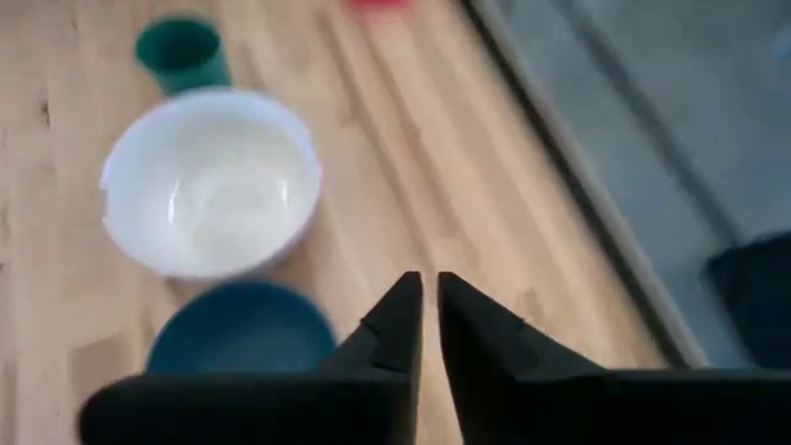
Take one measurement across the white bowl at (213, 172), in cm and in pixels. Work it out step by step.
True span ≈ 17.9 cm
Edge pixels: (101, 183), (319, 183)
Apparent span = 319 − 101 = 218 px
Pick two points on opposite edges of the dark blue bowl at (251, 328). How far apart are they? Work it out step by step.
True span ≈ 12.9 cm
Edge pixels: (163, 328), (328, 326)
Apparent span = √((328 − 163)² + (328 − 326)²) = 165 px
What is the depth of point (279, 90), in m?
0.496
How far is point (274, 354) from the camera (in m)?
0.358
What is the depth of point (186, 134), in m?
0.382
